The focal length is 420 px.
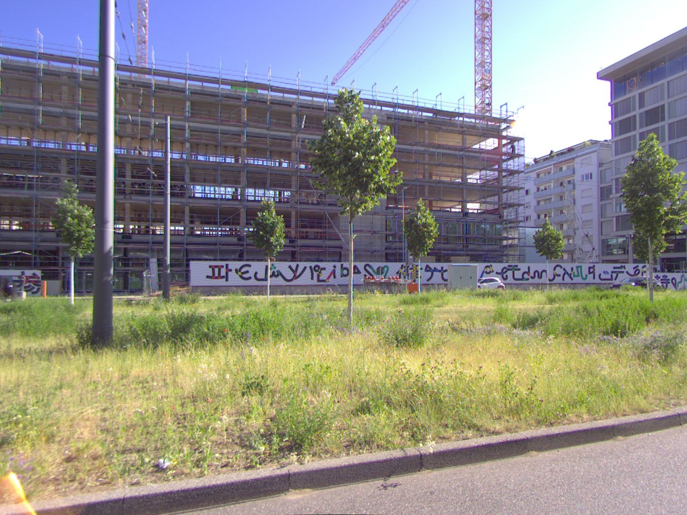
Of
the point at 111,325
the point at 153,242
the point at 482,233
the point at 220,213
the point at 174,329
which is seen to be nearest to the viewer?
the point at 174,329

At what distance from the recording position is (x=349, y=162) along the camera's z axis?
30.8 ft

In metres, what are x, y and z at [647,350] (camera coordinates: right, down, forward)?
(4.62, 1.37, 6.48)

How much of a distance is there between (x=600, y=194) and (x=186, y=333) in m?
88.6

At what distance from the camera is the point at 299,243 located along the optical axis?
4569 cm

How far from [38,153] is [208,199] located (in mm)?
14983

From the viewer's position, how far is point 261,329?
8.10 m

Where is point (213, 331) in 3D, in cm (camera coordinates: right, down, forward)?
(-235, 128, 759)

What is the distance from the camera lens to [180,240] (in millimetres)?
41772

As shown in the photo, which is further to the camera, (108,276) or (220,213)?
(220,213)

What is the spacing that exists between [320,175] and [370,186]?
1194 mm

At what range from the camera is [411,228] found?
86.9 feet

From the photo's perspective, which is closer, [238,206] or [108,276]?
[108,276]

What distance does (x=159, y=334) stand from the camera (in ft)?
25.4

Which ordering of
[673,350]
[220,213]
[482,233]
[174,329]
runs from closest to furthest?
[673,350]
[174,329]
[220,213]
[482,233]

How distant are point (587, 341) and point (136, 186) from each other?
4200 cm

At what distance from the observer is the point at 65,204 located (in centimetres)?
2069

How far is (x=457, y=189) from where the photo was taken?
2188 inches

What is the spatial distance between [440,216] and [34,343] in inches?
1821

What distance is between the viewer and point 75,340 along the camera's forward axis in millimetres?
8221

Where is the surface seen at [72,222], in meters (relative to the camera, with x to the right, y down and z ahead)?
(-13.33, -1.65, 20.63)

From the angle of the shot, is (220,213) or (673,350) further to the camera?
(220,213)

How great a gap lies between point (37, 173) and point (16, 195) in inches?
124
